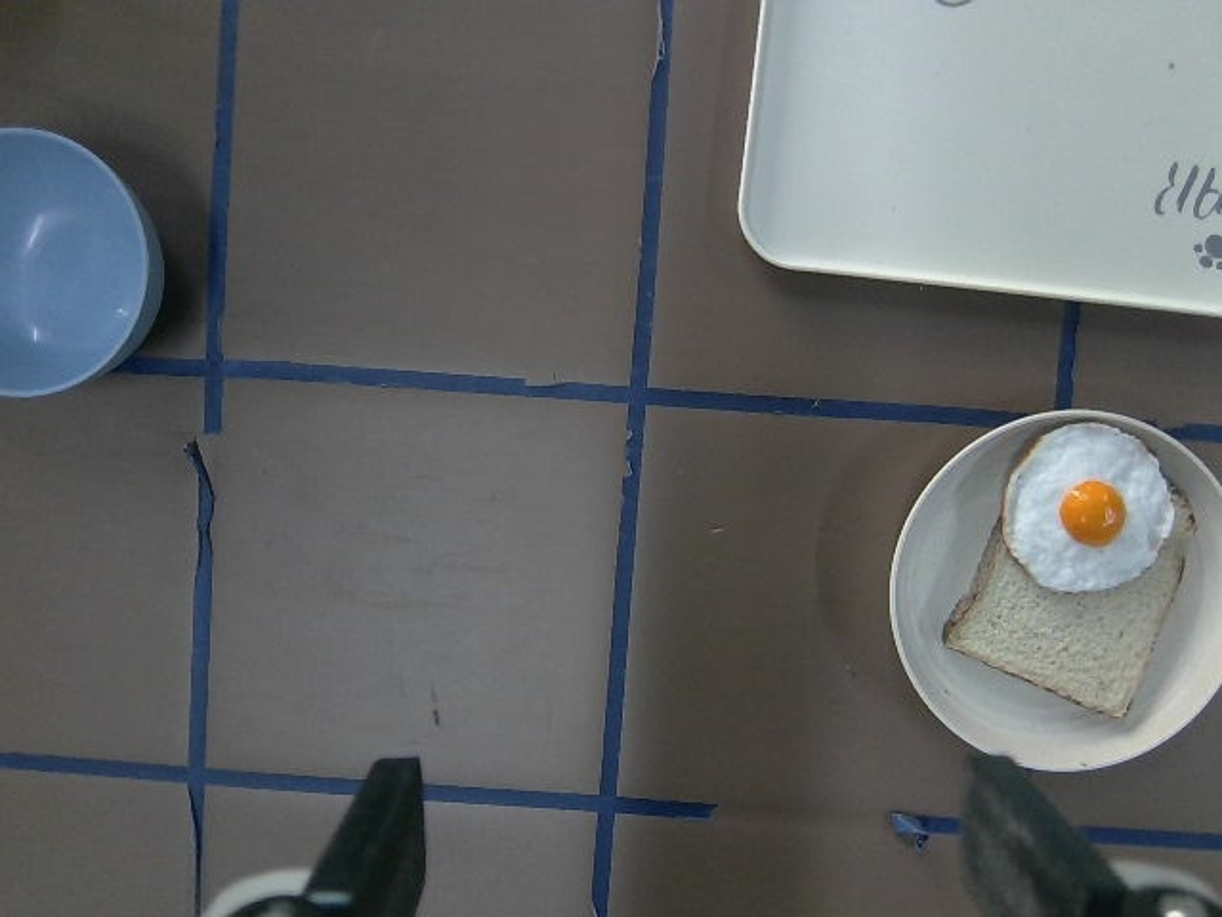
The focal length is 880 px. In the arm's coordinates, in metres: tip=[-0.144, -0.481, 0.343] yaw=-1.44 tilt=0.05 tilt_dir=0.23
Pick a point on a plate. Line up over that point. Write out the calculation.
Plate: at (990, 707)
Where the gripper would land: (641, 527)
Offset right in the image ~ 0.198 m
Offset up in the image ~ -0.104 m
Image right, in the arm's axes = (cos(yaw), sin(yaw)) = (cos(-1.44), sin(-1.44)) = (0.130, -0.991)
Image up, in the arm's axes = (-sin(yaw), cos(yaw)) = (0.991, 0.130)
Move = offset right * image right + offset up * image up = 0.198 * (0.130, -0.991) + (-0.104) * (0.991, 0.130) = (-0.077, -0.210) m
New position = tip + move = (-0.144, -0.481) + (-0.077, -0.210) = (-0.221, -0.691) m
Distance to move = sqrt((-0.077)**2 + (-0.210)**2) = 0.224 m
Lined up already (within 0.02 m)? 0.224 >= 0.02, so no
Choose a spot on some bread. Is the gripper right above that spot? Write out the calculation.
Bread: at (1079, 644)
Where the gripper would land: (641, 527)
Offset right in the image ~ 0.243 m
Offset up in the image ~ -0.065 m
Image right, in the arm's axes = (cos(yaw), sin(yaw)) = (cos(-1.44), sin(-1.44)) = (0.130, -0.991)
Image up, in the arm's axes = (-sin(yaw), cos(yaw)) = (0.991, 0.130)
Move = offset right * image right + offset up * image up = 0.243 * (0.130, -0.991) + (-0.065) * (0.991, 0.130) = (-0.033, -0.249) m
New position = tip + move = (-0.144, -0.481) + (-0.033, -0.249) = (-0.177, -0.730) m
Distance to move = sqrt((-0.033)**2 + (-0.249)**2) = 0.251 m
Lined up (within 0.02 m)? 0.251 >= 0.02, so no
